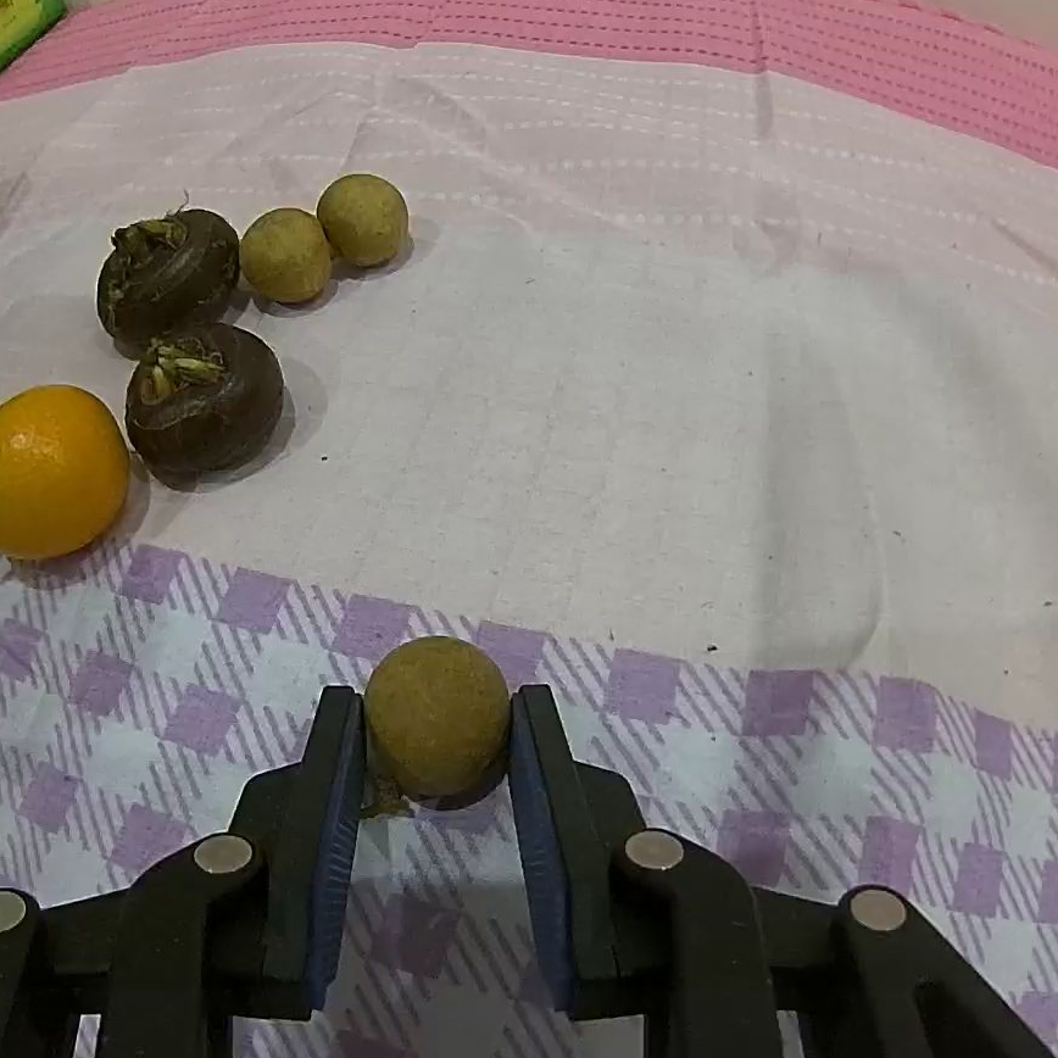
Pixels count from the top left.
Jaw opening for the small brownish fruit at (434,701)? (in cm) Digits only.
2.2
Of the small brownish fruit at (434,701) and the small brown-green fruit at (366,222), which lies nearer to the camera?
small brownish fruit
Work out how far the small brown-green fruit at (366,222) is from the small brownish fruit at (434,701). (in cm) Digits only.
12.8
